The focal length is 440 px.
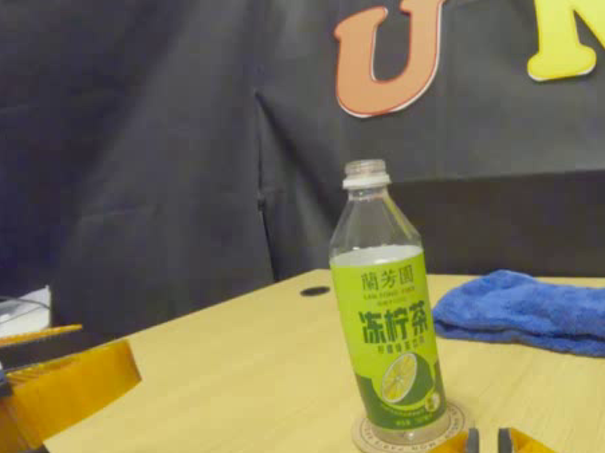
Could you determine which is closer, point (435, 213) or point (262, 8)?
point (435, 213)

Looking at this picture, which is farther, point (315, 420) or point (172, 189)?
point (172, 189)

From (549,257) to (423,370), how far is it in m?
0.471

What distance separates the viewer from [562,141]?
1.827 feet

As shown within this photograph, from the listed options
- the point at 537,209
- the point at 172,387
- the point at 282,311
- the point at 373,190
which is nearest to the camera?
the point at 373,190

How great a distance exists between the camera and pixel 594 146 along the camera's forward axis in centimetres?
51.5

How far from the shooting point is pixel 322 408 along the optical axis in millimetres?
354

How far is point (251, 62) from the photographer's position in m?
1.217

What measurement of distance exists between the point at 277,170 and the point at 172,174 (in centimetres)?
29.0

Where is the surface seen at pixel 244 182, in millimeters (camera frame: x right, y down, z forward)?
(-168, -134, 1202)

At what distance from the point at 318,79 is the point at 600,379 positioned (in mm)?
979

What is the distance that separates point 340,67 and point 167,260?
2.218 feet

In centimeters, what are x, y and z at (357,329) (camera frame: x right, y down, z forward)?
(3.2, 7.1, 25.8)

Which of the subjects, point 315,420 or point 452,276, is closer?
point 315,420

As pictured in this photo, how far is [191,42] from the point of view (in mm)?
1134

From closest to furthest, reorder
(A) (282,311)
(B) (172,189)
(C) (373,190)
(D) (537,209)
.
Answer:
(C) (373,190) < (D) (537,209) < (A) (282,311) < (B) (172,189)

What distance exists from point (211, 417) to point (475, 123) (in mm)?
648

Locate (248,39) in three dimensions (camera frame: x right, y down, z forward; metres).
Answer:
(-0.221, -0.627, 1.211)

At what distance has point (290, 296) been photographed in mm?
824

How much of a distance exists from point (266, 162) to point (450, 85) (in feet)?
1.967

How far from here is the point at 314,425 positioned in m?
0.324

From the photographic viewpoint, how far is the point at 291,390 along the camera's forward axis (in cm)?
40.3

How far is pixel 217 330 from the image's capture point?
2.198 ft
